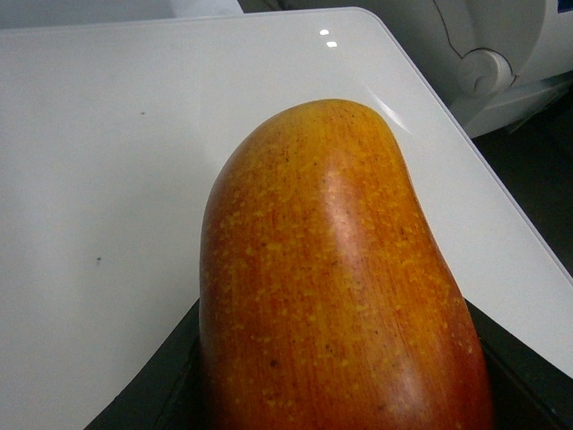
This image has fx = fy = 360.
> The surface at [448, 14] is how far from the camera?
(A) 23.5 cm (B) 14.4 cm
(A)
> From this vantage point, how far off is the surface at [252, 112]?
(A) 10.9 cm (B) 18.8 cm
(B)
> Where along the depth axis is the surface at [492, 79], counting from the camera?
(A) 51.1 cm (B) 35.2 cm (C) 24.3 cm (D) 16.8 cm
(C)
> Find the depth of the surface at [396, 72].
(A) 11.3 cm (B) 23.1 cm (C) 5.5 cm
(B)
